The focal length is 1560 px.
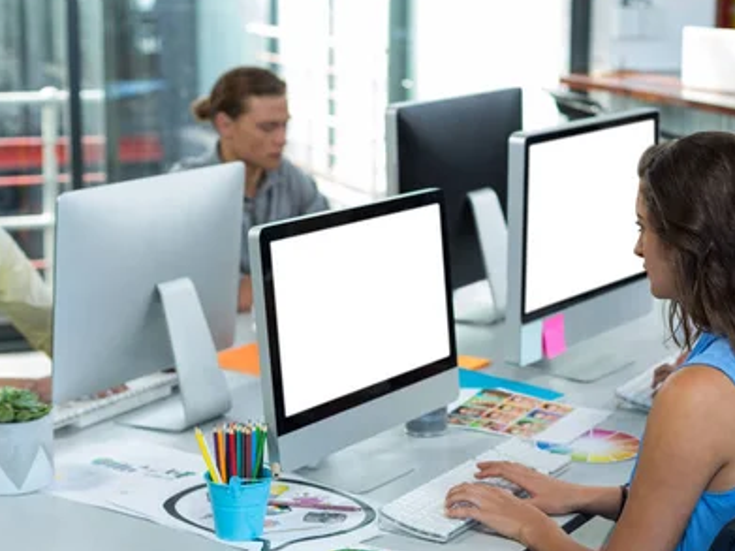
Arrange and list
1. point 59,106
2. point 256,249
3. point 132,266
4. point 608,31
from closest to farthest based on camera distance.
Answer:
1. point 256,249
2. point 132,266
3. point 59,106
4. point 608,31

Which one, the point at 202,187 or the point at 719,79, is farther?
the point at 719,79

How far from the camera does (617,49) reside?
264 inches

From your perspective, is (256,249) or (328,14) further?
(328,14)

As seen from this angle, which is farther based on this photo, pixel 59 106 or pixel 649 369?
pixel 59 106

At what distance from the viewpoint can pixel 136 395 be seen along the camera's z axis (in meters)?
2.72

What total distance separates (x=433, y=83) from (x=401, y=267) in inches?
153

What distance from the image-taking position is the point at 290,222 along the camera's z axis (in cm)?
221

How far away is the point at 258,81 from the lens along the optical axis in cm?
377

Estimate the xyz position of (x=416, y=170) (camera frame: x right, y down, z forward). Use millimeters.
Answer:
(96, -206, 3048)

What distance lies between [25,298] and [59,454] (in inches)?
27.3

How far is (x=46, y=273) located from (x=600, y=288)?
2991mm

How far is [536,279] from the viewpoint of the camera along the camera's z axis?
9.25 feet

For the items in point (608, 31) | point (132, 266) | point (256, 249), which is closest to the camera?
point (256, 249)

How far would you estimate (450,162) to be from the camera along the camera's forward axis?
311 cm

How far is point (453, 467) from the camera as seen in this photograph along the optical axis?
2.42 m

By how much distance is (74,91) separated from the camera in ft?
17.5

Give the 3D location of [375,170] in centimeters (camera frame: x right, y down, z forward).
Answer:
(3, -42, 624)

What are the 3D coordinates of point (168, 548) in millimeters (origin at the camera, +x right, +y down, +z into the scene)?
(-267, 366, 2096)

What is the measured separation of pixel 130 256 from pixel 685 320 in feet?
3.20

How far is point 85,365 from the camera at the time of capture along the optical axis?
99.9 inches

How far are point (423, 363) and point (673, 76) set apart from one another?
176 inches

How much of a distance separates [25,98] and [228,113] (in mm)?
1806
